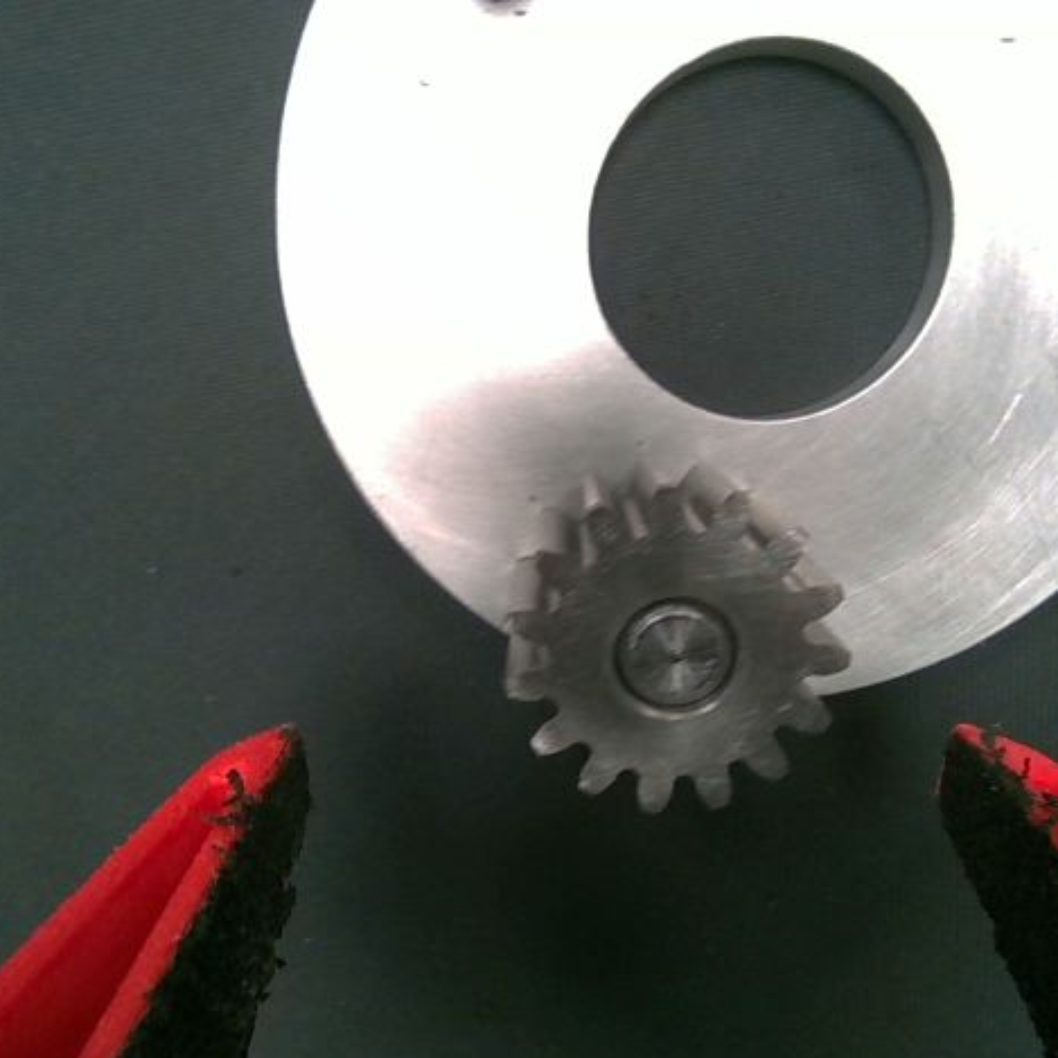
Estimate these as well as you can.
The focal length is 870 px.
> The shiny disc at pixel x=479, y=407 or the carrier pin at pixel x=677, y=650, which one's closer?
The carrier pin is in front.
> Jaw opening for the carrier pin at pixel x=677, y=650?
1.4 cm
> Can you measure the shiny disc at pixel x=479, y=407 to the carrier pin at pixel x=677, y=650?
Around 4.7 cm, point to point.
